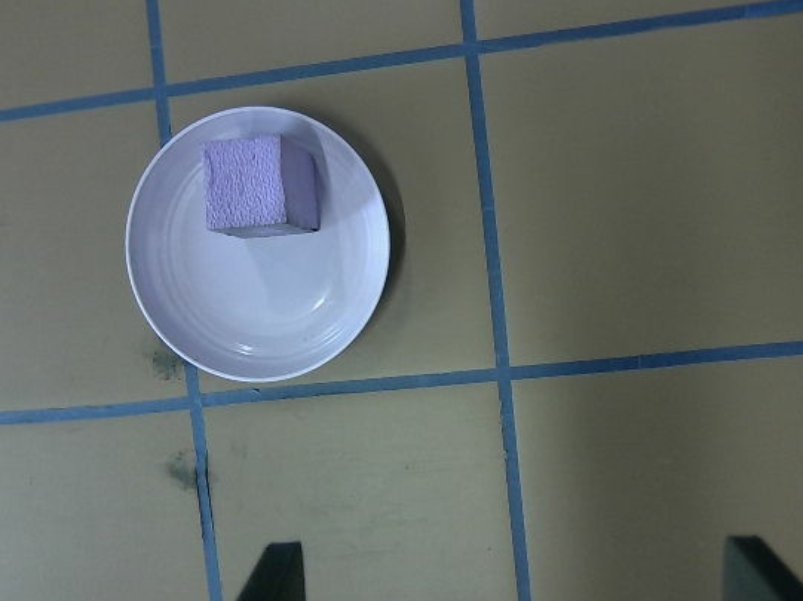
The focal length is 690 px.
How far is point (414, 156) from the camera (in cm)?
50.6
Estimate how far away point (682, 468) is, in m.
0.49
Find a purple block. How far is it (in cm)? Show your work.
Location: (261, 177)
Endpoints: (205, 191), (315, 182)
Size in pixels = √((315 − 205)² + (191 − 182)²) = 110 px
Real size ≈ 7.7 cm
Depth = focal length × real size ÷ size in pixels = 690 × 7.7 ÷ 110 = 48.3 cm
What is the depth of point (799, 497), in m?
0.48
